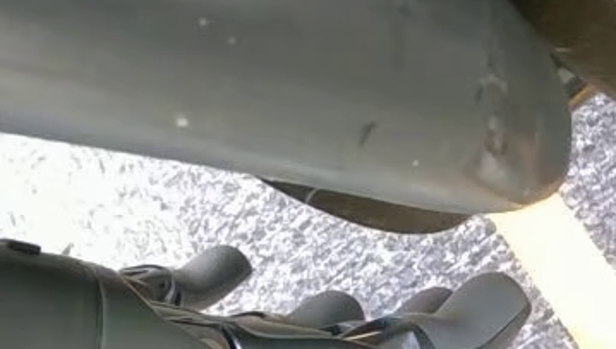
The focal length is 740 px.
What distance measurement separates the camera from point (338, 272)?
704 mm

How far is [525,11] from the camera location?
7.9 cm

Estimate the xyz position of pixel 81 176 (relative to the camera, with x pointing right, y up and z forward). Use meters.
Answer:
(-0.260, -0.001, 0.858)

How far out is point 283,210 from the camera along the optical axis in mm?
730

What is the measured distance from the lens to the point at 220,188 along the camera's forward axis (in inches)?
30.14

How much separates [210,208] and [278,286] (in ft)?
0.359

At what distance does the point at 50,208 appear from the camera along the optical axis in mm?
885

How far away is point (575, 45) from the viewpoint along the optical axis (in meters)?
0.084

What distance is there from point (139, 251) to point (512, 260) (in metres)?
0.408

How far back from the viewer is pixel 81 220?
863 mm

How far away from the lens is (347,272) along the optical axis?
2.295 ft

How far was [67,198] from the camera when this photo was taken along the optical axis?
87.0cm

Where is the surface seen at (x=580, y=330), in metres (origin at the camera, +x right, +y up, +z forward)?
(0.221, -0.125, 0.601)

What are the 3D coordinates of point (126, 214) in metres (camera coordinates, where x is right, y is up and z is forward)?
(-0.201, -0.042, 0.830)
